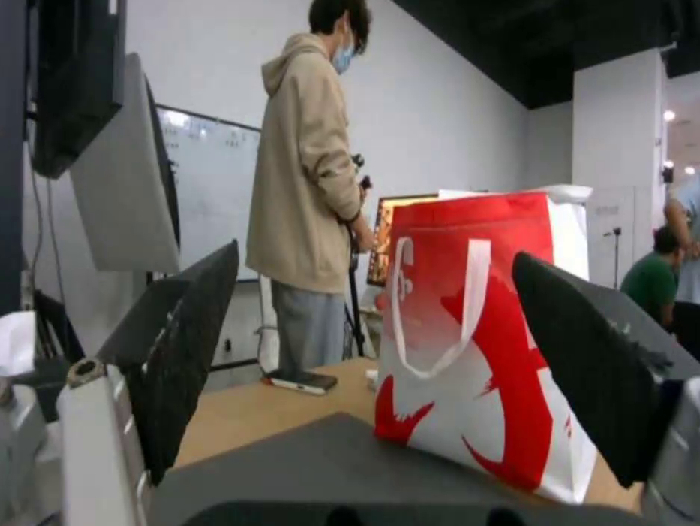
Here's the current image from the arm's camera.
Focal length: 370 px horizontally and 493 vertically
Operator: The phone located at column 301, row 382 closer than point column 579, row 44?
(A) Yes
(B) No
Robot: A
Operator: How much extra depth does point column 68, row 257 have over the white strap located at column 467, row 294?
(A) 3.83 metres
(B) 1.01 metres
(C) 7.44 metres
(D) 1.97 metres
Robot: D
Operator: What is the true 3D distance from the white strap located at column 467, row 294 to point column 90, row 61?
(A) 1.00 metres
(B) 0.40 metres
(C) 0.63 metres
Robot: C
Operator: Which is closer: point column 640, row 150, point column 90, row 61?
(A) point column 90, row 61
(B) point column 640, row 150
Robot: A
Operator: Point column 223, row 65 vs point column 453, row 454: is the first one farther from the camera?
(A) Yes
(B) No
Robot: A
Operator: please estimate depth for point column 687, row 213
(A) 2.35 metres
(B) 1.59 metres
Robot: A
Operator: Compute the norm of the vector from point column 579, row 44 to the phone located at column 301, row 382.
(A) 3.42 metres
(B) 21.61 metres
(C) 6.32 metres
(D) 11.69 metres
Robot: C
